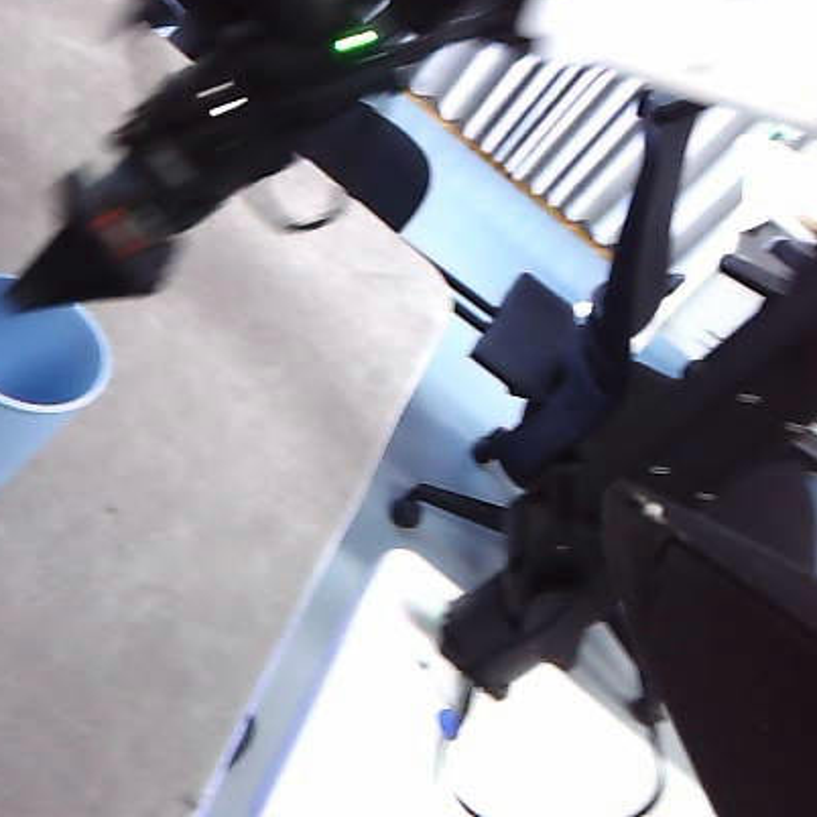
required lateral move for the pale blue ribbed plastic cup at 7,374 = Left
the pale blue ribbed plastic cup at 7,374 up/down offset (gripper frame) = Down 12 cm
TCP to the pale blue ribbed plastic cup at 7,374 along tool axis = 33 cm
